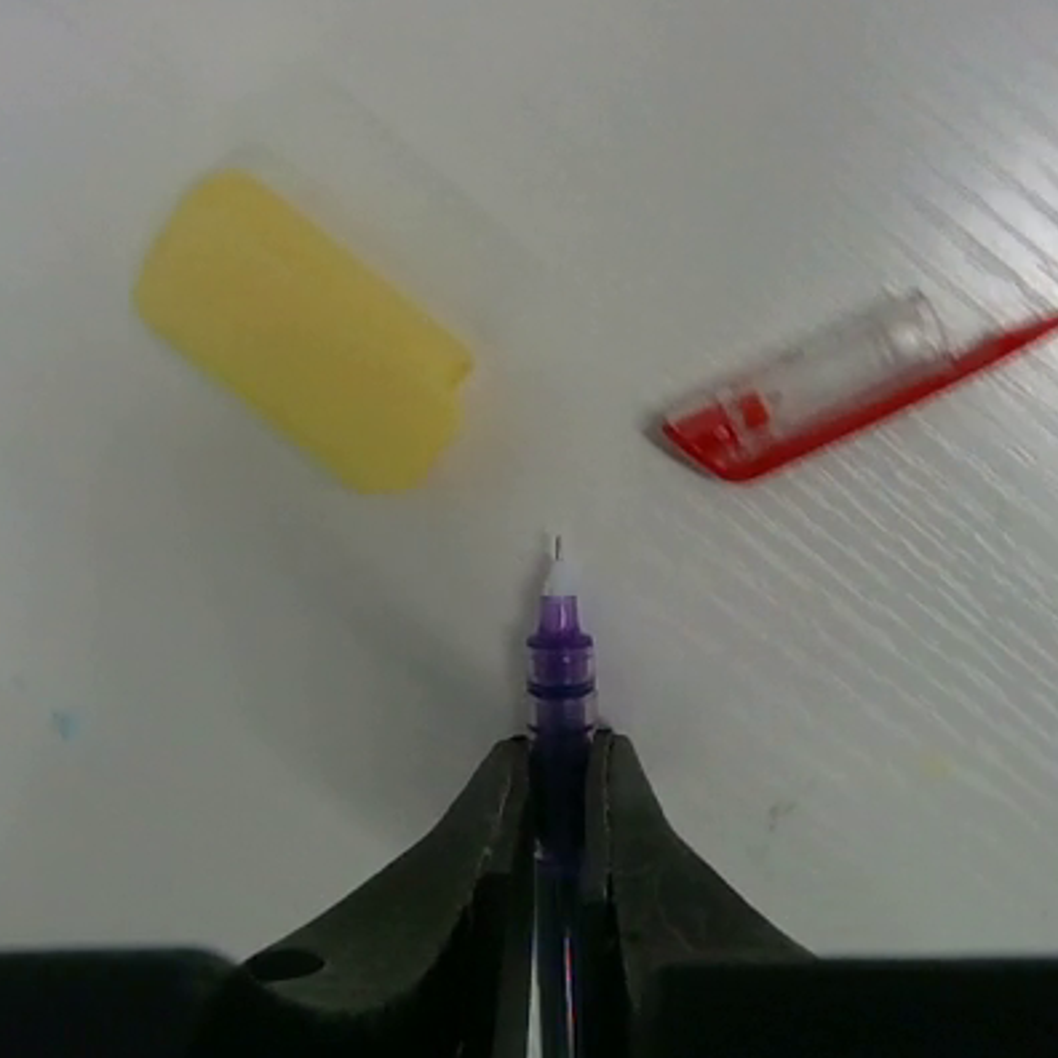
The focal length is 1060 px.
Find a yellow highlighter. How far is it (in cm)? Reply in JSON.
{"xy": [244, 284], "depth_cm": 12.5}
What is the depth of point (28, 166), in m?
0.137
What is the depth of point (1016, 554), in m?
0.140
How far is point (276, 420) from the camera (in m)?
0.129
